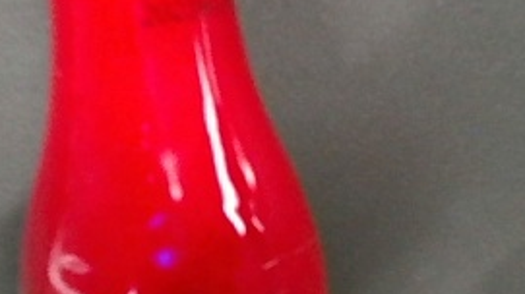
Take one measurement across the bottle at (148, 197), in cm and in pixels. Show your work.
Actual size ≈ 4.2 cm
Edge pixels: (31, 201), (302, 192)
Size in pixels = √((302 − 31)² + (201 − 192)²) = 271 px
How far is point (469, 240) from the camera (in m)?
0.155
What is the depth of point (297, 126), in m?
0.145
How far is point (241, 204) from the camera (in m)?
0.108
